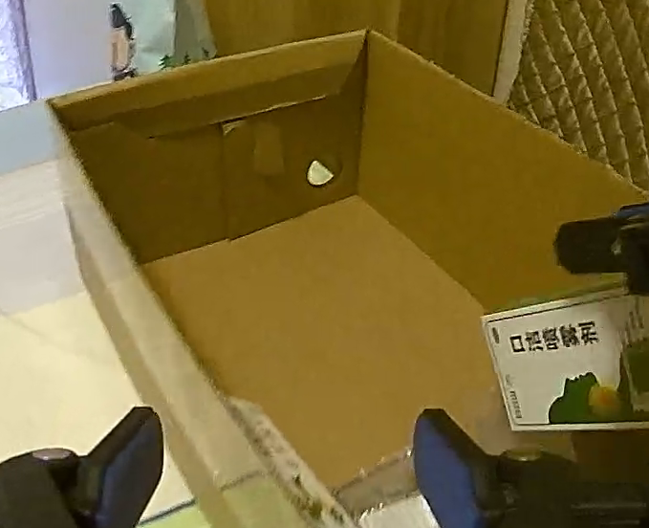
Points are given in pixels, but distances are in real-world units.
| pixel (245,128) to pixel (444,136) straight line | 12 cm |
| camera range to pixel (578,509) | 9 cm |
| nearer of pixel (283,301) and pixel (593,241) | pixel (593,241) |
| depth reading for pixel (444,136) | 41 cm |
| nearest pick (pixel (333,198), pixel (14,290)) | pixel (14,290) |
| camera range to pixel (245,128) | 43 cm |
